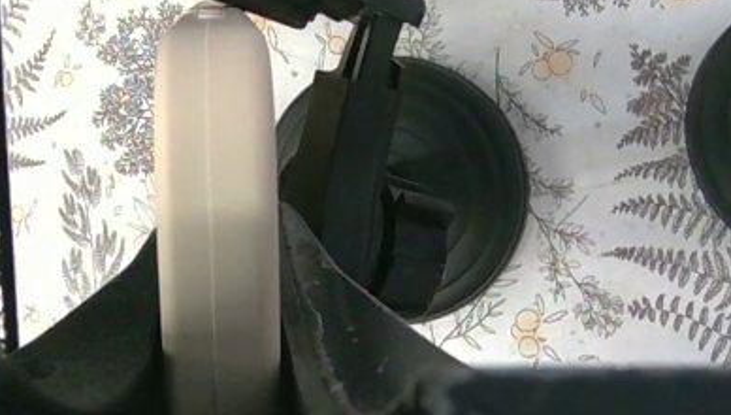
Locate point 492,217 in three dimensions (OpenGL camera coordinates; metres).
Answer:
(0.049, -0.003, -0.335)

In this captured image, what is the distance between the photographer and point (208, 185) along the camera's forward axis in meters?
0.077

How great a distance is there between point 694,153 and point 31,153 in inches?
11.79

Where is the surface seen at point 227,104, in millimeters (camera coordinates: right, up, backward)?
(-14, 10, -78)

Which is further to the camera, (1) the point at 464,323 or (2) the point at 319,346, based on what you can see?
(1) the point at 464,323

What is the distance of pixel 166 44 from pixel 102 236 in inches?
12.81

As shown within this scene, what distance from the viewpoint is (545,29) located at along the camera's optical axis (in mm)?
343

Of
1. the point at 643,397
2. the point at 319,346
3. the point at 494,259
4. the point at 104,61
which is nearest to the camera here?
the point at 643,397

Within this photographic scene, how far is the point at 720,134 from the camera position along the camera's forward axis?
1.039 ft

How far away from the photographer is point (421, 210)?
0.156 metres

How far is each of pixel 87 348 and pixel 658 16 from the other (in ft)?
0.999

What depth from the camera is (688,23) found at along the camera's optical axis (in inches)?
13.08

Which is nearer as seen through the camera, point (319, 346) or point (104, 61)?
point (319, 346)

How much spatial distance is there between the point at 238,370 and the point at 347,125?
0.248 feet

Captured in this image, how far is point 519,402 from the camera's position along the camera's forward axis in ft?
0.117

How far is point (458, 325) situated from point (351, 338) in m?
0.271

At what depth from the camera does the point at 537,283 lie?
1.138 feet

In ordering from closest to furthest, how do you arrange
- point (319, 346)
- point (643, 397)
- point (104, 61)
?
point (643, 397), point (319, 346), point (104, 61)

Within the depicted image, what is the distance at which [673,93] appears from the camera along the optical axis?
33.5 centimetres

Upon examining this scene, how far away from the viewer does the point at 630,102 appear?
33.7 cm

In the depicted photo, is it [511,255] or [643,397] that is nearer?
[643,397]

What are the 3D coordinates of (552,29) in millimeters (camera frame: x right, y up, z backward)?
(76, 73, -342)

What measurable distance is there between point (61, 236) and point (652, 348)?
26.8cm
